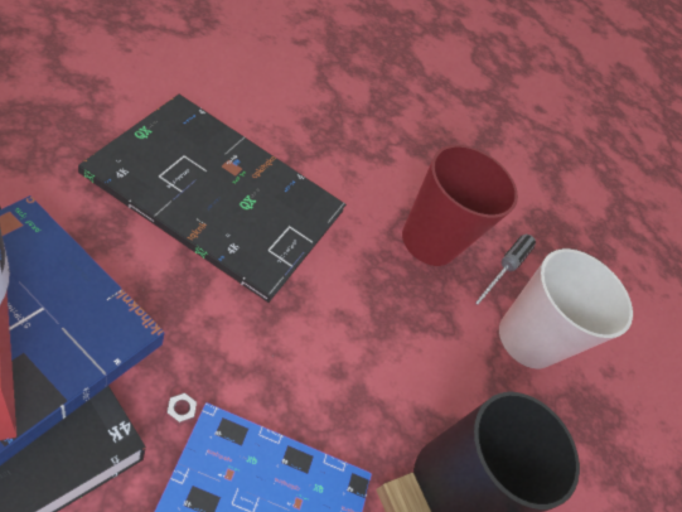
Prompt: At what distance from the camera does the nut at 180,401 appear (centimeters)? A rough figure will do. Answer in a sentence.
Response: The depth is 44 centimeters.

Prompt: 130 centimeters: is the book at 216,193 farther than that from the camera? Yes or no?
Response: no

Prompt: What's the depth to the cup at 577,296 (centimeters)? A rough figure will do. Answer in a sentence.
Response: The depth is 58 centimeters.

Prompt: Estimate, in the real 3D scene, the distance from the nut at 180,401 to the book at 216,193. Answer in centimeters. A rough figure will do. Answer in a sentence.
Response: The distance is about 21 centimeters.

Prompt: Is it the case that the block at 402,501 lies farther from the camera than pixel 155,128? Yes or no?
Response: no

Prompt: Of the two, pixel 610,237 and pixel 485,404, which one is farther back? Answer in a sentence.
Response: I'd go with pixel 610,237.

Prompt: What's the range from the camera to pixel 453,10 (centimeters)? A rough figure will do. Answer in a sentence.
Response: The depth is 93 centimeters.

